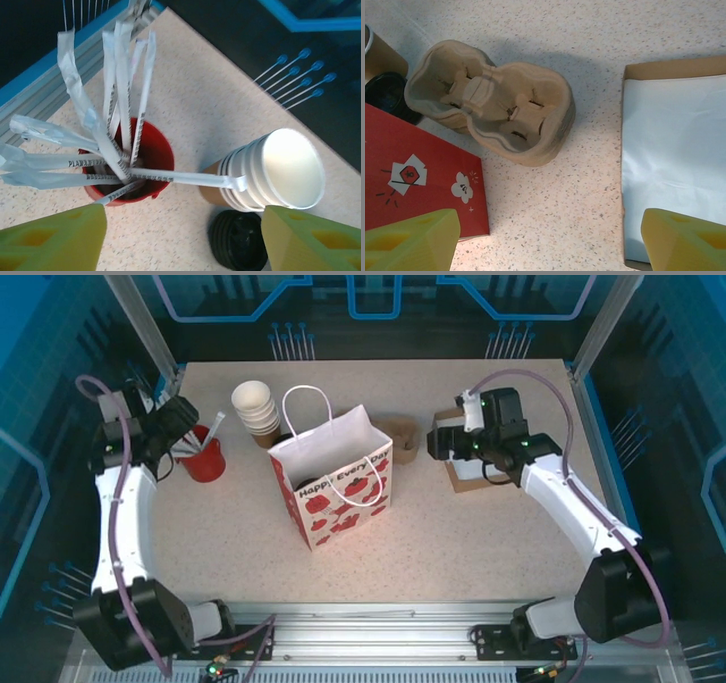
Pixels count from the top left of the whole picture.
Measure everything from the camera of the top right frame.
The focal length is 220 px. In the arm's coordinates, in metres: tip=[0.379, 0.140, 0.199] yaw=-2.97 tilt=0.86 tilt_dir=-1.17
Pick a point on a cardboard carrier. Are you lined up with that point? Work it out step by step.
Cardboard carrier: at (494, 104)
Where the gripper would land if lowered vertically: (588, 221)
Offset right in the image: about -0.091 m
Offset up in the image: about 0.126 m
Image right, in the arm's axes = (cos(yaw), sin(yaw)) = (cos(-2.97), sin(-2.97)) = (-0.985, -0.171)
Image up, in the arm's axes = (-sin(yaw), cos(yaw)) = (0.171, -0.985)
Move = offset right * image right + offset up * image up = -0.091 * (-0.985, -0.171) + 0.126 * (0.171, -0.985) = (0.111, -0.109) m
New position = tip + move = (0.379, 0.140) + (0.111, -0.109) = (0.490, 0.031) m
Distance to move = sqrt(0.111^2 + (-0.109)^2) = 0.156 m
Lined up (within 0.02 m)? 0.156 >= 0.02, so no
